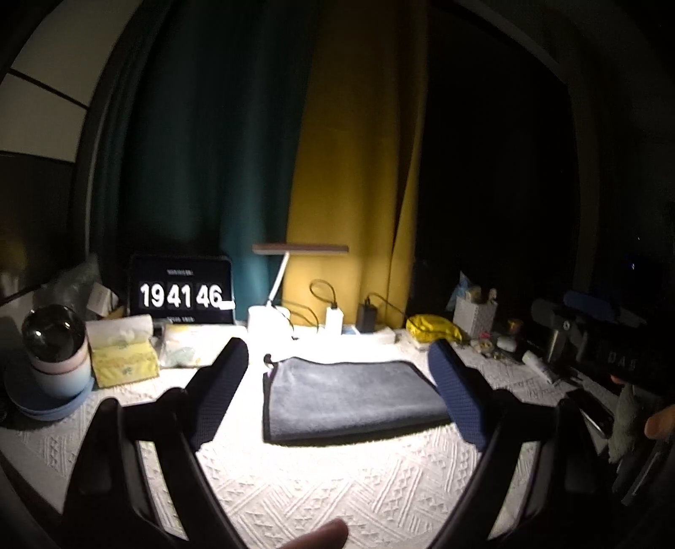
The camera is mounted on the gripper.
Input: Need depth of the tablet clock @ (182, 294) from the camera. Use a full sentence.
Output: Along the camera's viewing axis, the tablet clock @ (182, 294) is 48.8 centimetres out.
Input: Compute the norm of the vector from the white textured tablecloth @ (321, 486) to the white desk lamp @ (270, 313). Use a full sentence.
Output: The white textured tablecloth @ (321, 486) and the white desk lamp @ (270, 313) sit about 38.6 centimetres from each other.
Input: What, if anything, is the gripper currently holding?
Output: The gripper is not holding anything, as its two jaws are open and apart.
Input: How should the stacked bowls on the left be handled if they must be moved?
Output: They should be lifted slowly and kept upright so that the stack does not topple.
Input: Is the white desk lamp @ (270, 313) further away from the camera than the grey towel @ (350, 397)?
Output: yes
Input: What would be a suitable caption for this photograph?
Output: A lamp illuminates a cluttered table in front of teal and yellow curtains in a dark room.
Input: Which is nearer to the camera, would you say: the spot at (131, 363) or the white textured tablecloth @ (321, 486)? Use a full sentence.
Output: In the depth comparison of the spot at (131, 363) and the white textured tablecloth @ (321, 486), the closer one is the white textured tablecloth @ (321, 486).
